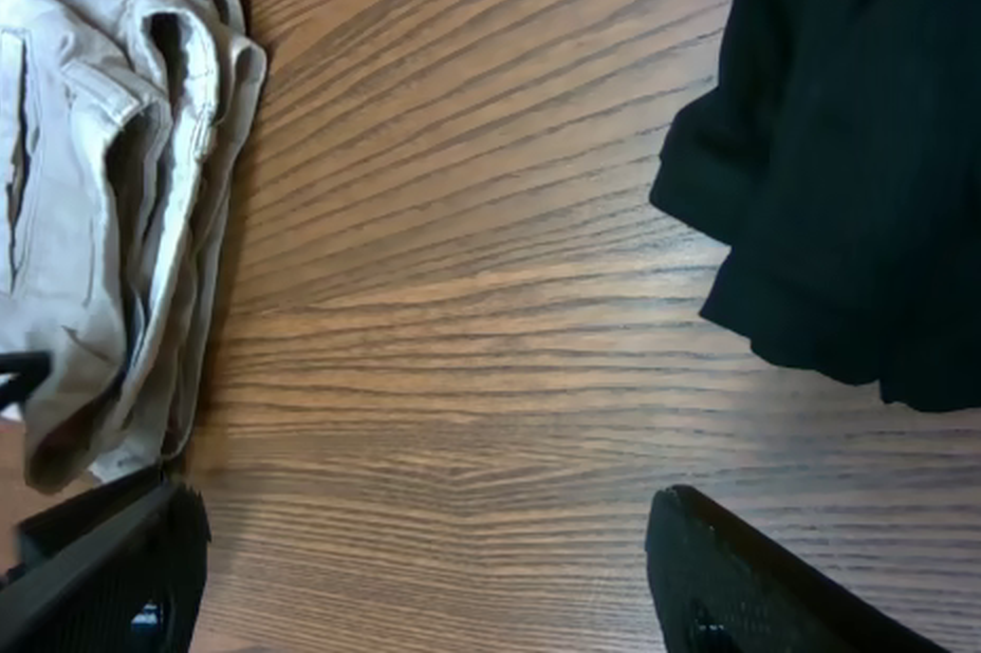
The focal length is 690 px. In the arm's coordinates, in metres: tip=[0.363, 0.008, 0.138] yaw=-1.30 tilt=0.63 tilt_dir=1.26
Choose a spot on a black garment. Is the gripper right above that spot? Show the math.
Black garment: at (884, 157)
Spot straight below the gripper: (668, 341)
Error right in the image ≈ 0.055 m
Error up in the image ≈ 0.055 m
Image right, in the arm's axes = (cos(yaw), sin(yaw)) = (cos(-1.30), sin(-1.30)) = (0.267, -0.964)
Image up, in the arm's axes = (-sin(yaw), cos(yaw)) = (0.964, 0.267)
Move = error right * image right + error up * image up = 0.055 * (0.267, -0.964) + 0.055 * (0.964, 0.267) = (0.068, -0.038) m
New position = tip + move = (0.363, 0.008) + (0.068, -0.038) = (0.431, -0.030) m
Distance to move = sqrt(0.068^2 + (-0.038)^2) = 0.078 m
Lined up (within 0.02 m)? 0.078 >= 0.02, so no
